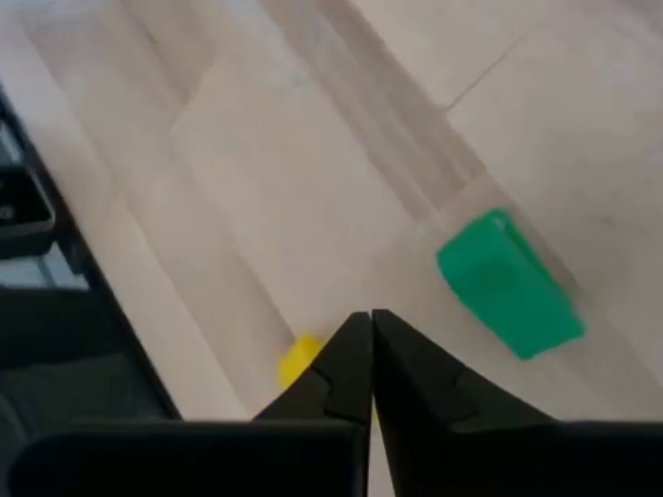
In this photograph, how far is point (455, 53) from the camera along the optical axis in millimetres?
127

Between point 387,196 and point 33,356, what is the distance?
2.314ft

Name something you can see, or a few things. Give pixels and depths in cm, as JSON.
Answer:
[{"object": "small green cube", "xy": [510, 282], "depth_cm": 11.1}]

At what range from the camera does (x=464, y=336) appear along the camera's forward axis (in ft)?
0.456

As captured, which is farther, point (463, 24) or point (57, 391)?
point (57, 391)

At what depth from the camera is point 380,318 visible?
0.100m

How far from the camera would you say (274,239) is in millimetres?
174

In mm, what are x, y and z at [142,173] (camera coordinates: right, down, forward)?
(-89, -36, 210)

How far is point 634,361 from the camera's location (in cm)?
11.6

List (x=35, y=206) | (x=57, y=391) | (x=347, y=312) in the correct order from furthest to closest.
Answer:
(x=57, y=391)
(x=35, y=206)
(x=347, y=312)

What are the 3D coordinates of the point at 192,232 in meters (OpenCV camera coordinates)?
(-0.062, -0.007, 0.198)

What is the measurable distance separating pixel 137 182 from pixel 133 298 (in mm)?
61

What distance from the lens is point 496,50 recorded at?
0.399 feet

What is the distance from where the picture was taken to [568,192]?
0.387 feet

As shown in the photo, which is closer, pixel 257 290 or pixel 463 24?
pixel 463 24

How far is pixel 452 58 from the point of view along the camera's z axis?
128 mm

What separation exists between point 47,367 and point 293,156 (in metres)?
0.666

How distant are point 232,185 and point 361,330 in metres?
0.109
